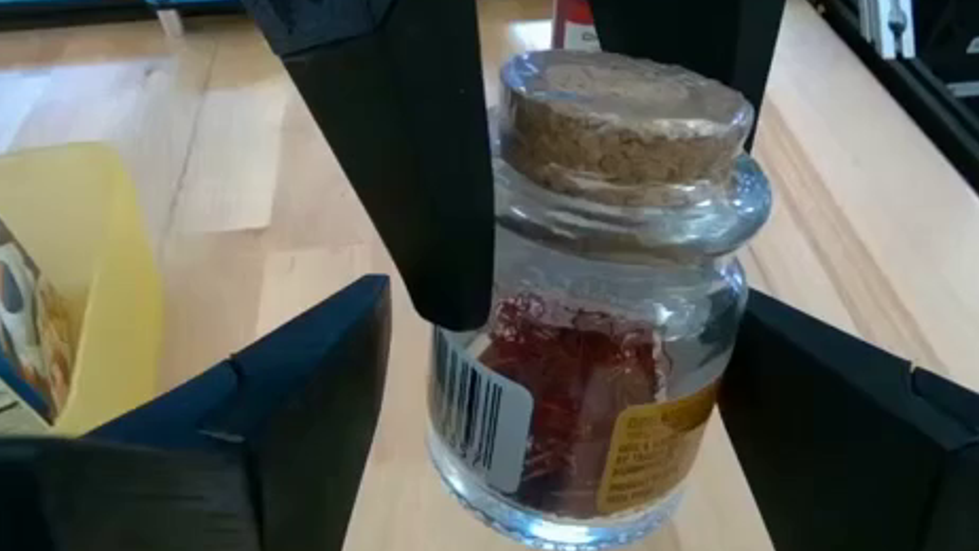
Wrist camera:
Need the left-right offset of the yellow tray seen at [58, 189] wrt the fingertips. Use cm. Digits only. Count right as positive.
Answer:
-16.8
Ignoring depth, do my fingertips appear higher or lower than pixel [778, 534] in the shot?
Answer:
higher
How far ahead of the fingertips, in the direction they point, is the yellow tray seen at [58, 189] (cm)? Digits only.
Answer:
14.1
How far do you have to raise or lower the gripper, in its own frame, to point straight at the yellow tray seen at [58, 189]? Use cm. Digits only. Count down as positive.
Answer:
3.2
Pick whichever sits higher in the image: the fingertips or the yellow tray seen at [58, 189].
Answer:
the yellow tray seen at [58, 189]
